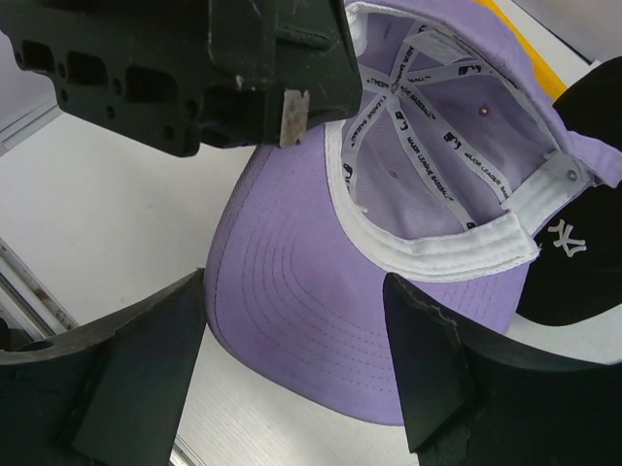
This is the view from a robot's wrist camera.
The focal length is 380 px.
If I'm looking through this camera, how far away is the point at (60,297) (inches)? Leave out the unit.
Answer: 15.4
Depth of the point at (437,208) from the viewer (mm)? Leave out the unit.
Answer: 232
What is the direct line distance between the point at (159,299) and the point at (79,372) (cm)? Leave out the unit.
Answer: 4.3
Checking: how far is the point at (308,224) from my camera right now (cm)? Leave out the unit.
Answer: 16.3
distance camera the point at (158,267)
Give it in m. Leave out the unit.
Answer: 0.409
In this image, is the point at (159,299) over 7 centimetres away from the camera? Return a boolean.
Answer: True
